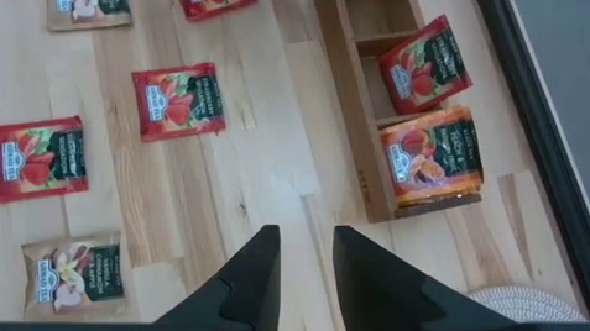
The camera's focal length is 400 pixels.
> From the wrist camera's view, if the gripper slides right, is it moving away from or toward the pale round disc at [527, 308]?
Toward.
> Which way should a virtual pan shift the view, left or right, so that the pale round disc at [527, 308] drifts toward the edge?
Left.
